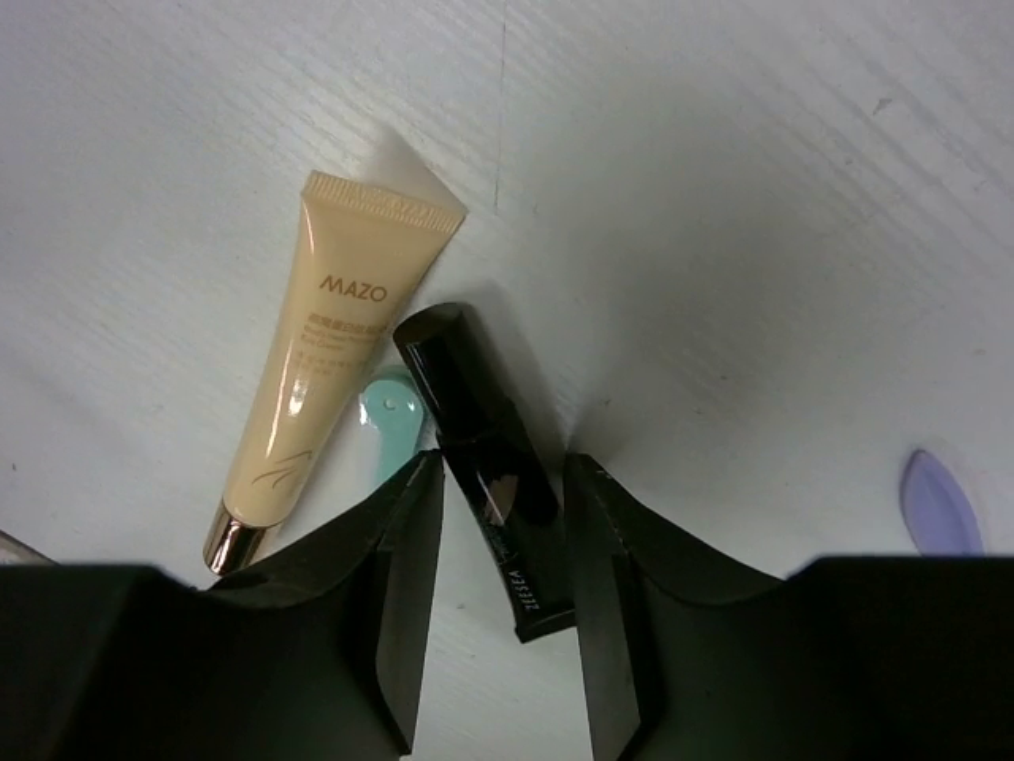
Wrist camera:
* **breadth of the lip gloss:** 1.7 centimetres
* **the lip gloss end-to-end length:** 7.9 centimetres
